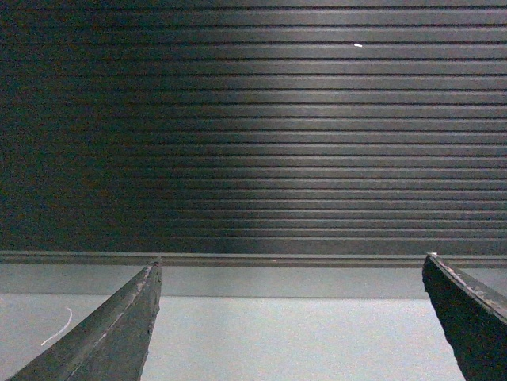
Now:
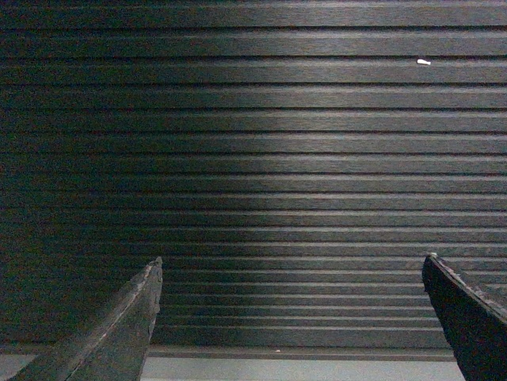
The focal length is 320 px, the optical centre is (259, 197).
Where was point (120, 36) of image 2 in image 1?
[176, 34]
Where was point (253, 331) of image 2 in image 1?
[256, 244]
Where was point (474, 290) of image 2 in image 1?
on the gripper
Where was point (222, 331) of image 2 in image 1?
[233, 245]
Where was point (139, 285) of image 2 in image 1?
on the gripper
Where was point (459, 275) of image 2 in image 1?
on the gripper
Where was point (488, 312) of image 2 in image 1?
on the gripper
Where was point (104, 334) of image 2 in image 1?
on the gripper
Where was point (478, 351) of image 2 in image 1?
on the gripper
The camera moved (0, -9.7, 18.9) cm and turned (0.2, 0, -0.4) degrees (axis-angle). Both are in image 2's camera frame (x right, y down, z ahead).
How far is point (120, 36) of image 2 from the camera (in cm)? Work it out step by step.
Match in image 1: (176, 34)
Lens distortion: small
Corrected for the turn = (176, 34) rotated by (-0.2, 0, 0.4) degrees = (177, 35)
Disparity in x = 177 - 120 = 57 px
Pixels from centre = 177 - 259 = -82 px
Depth = (focal length * move right - pixels from centre * move ahead) / disparity = (320 * 0 - (-82) * 18.9) / 57 = (0 - (-1549.8)) / 57 = 1549.8 / 57 = 27.2 cm
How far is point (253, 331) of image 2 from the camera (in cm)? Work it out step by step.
Match in image 1: (256, 244)
Lens distortion: small
Corrected for the turn = (256, 244) rotated by (-0.2, 0, 0.4) degrees = (256, 245)
Disparity in y = 245 - 331 = -86 px
Pixels from centre = 245 - 197 = 48 px
Depth = (focal length * move down - pixels from centre * move ahead) / disparity = (320 * (-9.7) - 48 * 18.9) / (-86) = (-3104 - 907.2) / (-86) = -4011.2 / (-86) = 46.6 cm
